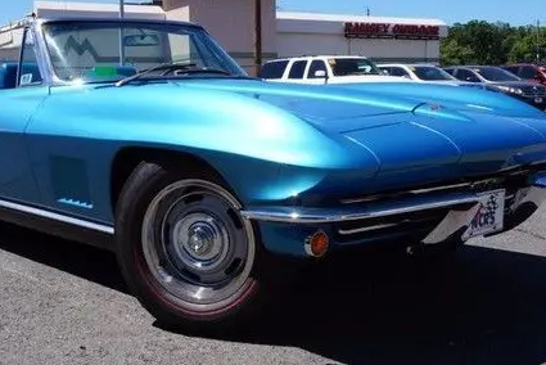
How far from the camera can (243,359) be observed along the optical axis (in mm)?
3132

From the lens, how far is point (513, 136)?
3.49 meters

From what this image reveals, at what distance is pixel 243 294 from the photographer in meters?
3.18

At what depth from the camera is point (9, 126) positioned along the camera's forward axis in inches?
163

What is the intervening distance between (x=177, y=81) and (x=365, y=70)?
45.3 ft

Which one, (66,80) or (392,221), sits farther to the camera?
(66,80)

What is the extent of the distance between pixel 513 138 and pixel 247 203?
1291 mm

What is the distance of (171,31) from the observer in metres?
4.69

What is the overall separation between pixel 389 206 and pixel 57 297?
1920mm

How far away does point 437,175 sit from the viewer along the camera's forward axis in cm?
312

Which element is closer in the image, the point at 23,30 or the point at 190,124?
the point at 190,124

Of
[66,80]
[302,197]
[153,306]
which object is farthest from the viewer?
[66,80]

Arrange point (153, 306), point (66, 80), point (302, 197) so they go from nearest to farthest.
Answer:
point (302, 197), point (153, 306), point (66, 80)

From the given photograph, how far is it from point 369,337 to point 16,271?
2.19 m

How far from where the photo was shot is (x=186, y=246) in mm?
3383

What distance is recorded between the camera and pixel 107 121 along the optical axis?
11.6 ft

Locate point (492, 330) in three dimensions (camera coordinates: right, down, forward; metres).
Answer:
(0.98, 0.66, 3.52)

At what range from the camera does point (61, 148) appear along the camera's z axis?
3751 mm

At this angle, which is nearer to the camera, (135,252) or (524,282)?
(135,252)

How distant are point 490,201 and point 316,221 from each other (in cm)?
94

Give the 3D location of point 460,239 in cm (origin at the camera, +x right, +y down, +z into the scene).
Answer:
(79, 24, 333)

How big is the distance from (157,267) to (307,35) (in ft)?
105

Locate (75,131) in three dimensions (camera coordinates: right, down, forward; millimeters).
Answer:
(-949, -244, 3662)
